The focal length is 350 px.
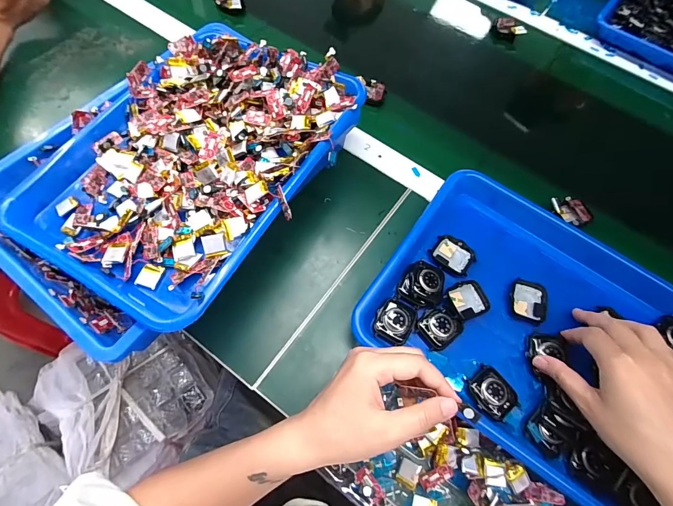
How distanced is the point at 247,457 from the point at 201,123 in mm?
332

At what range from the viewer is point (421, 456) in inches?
12.50

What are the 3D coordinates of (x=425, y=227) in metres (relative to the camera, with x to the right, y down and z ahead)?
(0.099, -0.028, 0.389)

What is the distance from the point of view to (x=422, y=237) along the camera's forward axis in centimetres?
38.9

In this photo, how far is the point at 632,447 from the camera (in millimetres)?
257

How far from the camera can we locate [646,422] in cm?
25.4

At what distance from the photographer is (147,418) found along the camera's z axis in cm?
77.6

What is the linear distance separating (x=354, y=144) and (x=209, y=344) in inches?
12.01

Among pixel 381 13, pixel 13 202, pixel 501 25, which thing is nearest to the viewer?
pixel 13 202

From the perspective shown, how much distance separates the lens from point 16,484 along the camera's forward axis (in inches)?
28.95

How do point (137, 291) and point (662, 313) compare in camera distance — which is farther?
point (662, 313)

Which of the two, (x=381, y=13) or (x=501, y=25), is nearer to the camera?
(x=501, y=25)

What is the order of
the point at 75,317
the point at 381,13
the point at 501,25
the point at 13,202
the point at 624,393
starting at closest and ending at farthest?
the point at 624,393 < the point at 75,317 < the point at 13,202 < the point at 501,25 < the point at 381,13

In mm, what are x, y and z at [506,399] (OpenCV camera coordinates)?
(159, 137, 328)

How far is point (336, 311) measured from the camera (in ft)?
1.244

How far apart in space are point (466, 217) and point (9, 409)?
1.064 m

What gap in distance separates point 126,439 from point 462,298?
78.4cm

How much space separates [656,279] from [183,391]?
85.9 cm

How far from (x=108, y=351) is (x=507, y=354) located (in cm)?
36.8

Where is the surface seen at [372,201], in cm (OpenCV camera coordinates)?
(4.6, -6.4, 43.9)

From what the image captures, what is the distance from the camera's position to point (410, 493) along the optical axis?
31.0cm

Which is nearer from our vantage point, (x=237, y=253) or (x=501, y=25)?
(x=237, y=253)

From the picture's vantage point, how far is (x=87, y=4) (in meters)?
0.580
